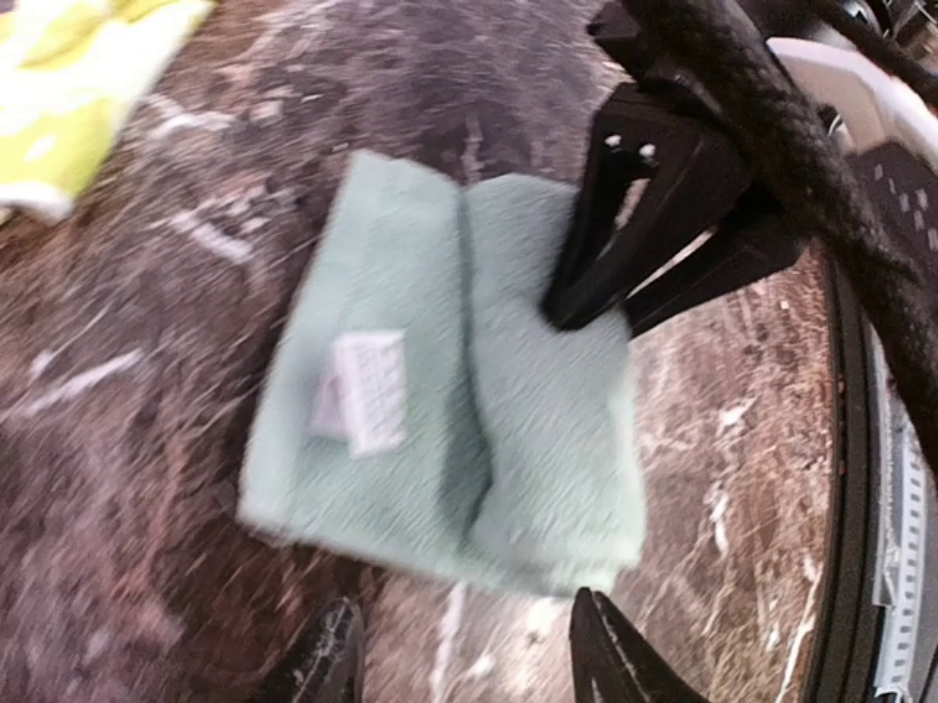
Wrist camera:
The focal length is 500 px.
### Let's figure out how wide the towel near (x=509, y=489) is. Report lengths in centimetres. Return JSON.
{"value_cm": 10.4}

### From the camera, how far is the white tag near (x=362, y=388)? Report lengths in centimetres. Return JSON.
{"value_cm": 12.6}

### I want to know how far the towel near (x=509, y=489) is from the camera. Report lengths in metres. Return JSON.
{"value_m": 0.123}

